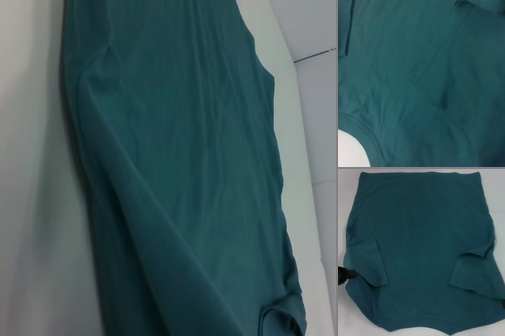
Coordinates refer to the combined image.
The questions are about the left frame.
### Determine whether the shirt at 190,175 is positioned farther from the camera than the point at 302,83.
No

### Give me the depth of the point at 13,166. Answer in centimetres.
Roughly 19.6cm from the viewpoint.

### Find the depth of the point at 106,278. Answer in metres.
It's 0.239m away.

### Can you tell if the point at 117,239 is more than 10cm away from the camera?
Yes

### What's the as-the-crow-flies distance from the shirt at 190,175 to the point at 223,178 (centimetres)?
Just about 8.8cm.

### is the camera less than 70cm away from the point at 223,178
Yes

